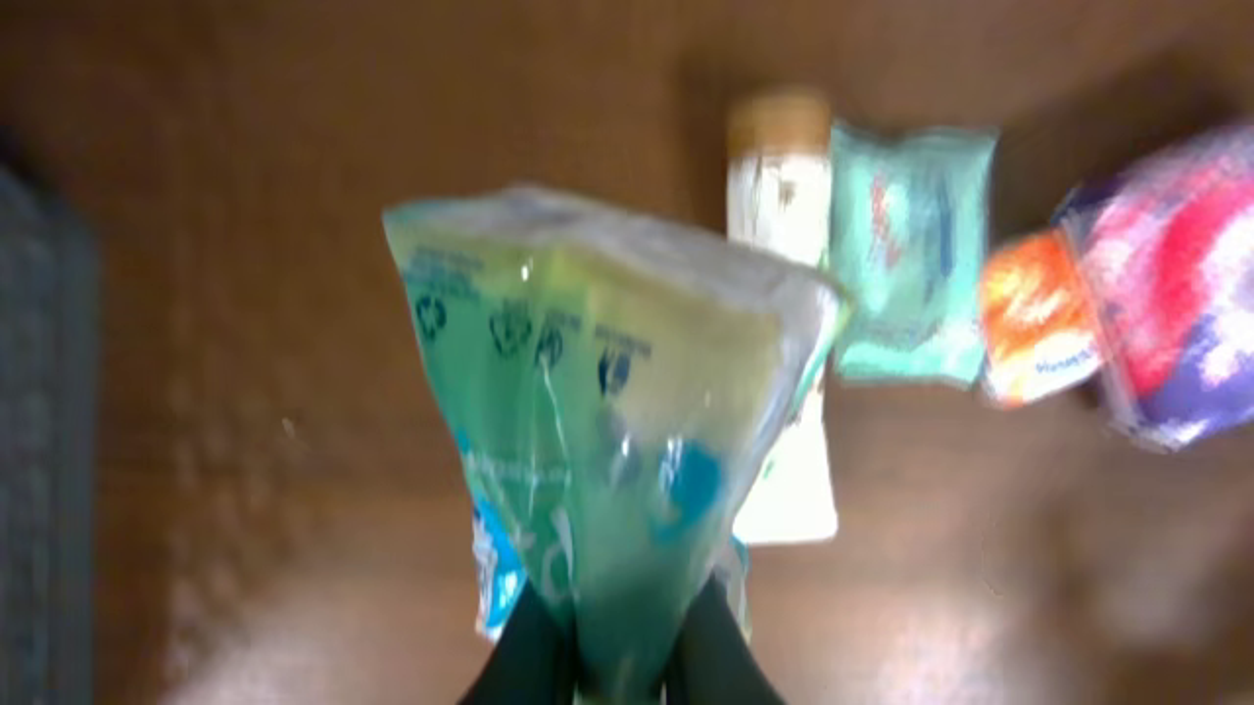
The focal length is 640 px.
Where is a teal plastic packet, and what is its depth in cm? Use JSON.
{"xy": [912, 183], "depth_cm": 29.8}
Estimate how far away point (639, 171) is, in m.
0.33
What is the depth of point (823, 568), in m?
0.35
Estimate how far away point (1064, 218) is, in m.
0.31
